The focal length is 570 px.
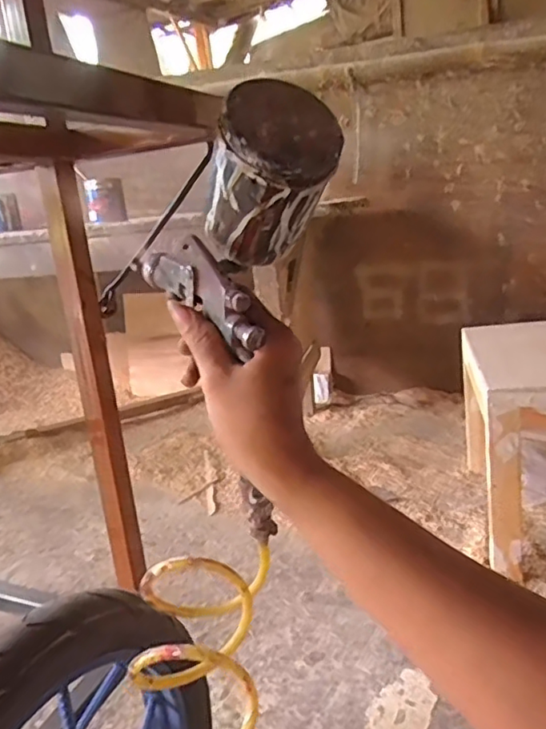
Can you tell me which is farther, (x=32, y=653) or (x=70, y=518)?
(x=70, y=518)

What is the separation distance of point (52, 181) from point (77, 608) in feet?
1.378

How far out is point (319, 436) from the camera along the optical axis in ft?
6.690

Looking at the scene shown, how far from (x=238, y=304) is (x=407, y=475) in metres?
1.401

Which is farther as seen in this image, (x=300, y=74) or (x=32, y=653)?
(x=300, y=74)

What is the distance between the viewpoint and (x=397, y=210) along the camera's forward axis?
2123 mm

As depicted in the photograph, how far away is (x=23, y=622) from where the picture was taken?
0.477m

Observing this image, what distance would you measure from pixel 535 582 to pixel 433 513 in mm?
328

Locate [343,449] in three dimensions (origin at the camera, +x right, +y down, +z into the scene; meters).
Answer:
(0.242, 0.291, 1.979)

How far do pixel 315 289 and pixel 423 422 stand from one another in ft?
2.087

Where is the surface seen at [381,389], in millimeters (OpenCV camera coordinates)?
(454, 106, 2402)

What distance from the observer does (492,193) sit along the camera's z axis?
201.1 cm

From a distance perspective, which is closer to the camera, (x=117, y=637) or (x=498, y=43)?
(x=117, y=637)

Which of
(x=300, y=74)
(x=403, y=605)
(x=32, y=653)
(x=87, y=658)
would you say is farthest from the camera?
(x=300, y=74)

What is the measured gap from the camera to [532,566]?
1.194 m

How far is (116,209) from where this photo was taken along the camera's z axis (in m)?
1.846

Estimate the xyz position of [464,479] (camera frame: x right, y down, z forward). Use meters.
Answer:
(0.534, 0.320, 1.599)

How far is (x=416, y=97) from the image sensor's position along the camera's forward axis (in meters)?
2.011

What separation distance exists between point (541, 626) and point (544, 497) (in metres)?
1.201

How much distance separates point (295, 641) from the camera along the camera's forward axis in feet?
3.531

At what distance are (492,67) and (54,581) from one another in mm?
2050

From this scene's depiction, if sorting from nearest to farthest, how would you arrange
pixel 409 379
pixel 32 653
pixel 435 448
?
pixel 32 653
pixel 435 448
pixel 409 379

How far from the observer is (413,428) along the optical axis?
200.8 cm
